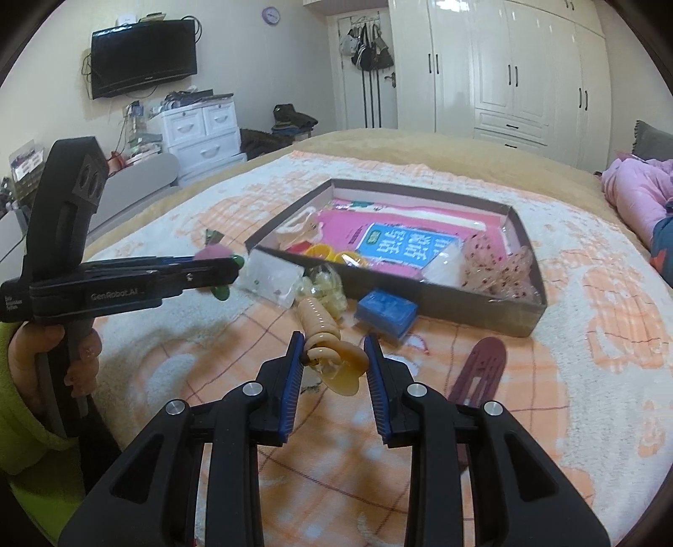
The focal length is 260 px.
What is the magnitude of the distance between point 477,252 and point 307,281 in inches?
6.64

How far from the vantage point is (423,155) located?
2.439ft

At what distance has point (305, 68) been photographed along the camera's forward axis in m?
2.20

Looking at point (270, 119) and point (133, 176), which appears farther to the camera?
point (270, 119)

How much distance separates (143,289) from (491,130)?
2.77 m

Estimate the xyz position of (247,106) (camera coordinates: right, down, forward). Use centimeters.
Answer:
(-75.7, -147.9, 179.9)

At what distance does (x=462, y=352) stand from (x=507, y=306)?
0.05 m

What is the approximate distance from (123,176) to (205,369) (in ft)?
4.22

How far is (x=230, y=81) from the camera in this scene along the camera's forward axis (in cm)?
153.2

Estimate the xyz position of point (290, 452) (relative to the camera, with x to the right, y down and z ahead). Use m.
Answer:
(-0.025, 0.103, 0.125)

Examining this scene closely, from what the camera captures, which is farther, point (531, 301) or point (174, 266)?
point (531, 301)

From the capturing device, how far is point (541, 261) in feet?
0.84

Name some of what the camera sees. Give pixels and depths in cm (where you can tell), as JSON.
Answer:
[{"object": "blue case", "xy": [386, 311], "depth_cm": 19.3}, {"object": "beige coil hair tie", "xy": [324, 332]}, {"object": "box", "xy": [421, 298], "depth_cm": 20.5}, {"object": "maroon barrette", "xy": [483, 366], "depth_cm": 15.7}]

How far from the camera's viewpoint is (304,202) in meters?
0.36

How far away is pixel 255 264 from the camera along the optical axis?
0.25 meters

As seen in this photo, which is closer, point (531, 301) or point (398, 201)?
point (531, 301)

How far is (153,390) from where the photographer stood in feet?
0.51

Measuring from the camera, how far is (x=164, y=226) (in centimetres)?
41.6
